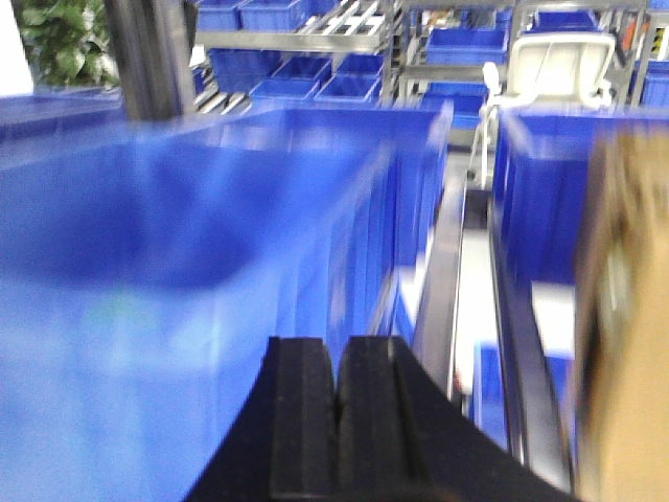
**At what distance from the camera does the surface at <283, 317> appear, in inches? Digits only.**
9.5

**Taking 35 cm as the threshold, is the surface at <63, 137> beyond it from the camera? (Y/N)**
Y

